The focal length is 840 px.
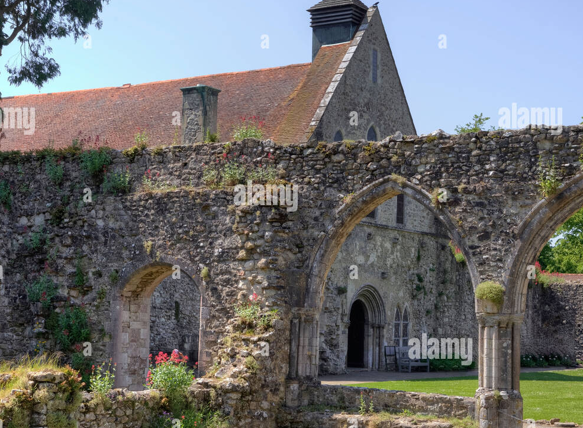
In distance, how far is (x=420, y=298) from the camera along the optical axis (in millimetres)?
26138

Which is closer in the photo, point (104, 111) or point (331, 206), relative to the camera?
point (331, 206)

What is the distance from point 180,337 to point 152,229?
27.4 feet

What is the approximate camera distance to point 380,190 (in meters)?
12.9

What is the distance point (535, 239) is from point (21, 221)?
356 inches

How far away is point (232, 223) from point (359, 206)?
6.91 ft

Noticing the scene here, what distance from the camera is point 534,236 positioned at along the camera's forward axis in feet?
38.9

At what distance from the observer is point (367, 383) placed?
59.9ft

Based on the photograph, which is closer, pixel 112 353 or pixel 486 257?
pixel 486 257

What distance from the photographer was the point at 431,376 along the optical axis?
21935 millimetres

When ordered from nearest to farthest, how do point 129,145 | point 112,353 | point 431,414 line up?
point 431,414 < point 112,353 < point 129,145

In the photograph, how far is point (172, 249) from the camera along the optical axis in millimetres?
14034

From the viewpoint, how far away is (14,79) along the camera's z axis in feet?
72.7

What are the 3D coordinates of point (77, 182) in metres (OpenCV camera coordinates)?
(-3.84, -0.56, 15.02)

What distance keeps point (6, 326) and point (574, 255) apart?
91.4 feet

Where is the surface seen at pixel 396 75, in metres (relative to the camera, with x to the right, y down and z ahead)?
(3.25, -4.29, 26.25)

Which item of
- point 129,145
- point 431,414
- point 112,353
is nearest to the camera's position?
point 431,414

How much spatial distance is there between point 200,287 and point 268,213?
1.70 meters

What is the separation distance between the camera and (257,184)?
44.4ft

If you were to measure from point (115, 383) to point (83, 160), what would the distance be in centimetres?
399

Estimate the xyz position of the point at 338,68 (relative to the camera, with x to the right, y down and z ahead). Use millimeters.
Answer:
(1272, -3960, 23094)

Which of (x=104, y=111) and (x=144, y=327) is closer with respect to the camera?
(x=144, y=327)

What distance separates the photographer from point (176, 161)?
14.5 metres
